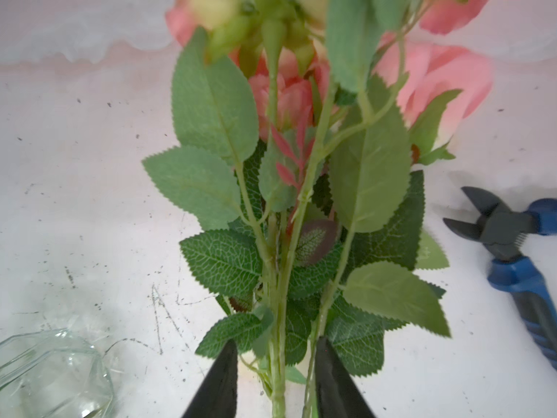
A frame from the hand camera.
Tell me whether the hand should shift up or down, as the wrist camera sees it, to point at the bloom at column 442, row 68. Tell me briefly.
Up, as the camera sees it.
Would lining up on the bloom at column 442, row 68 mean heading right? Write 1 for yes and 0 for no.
1
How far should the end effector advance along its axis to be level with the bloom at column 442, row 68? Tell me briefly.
Close to 3.0 inches.
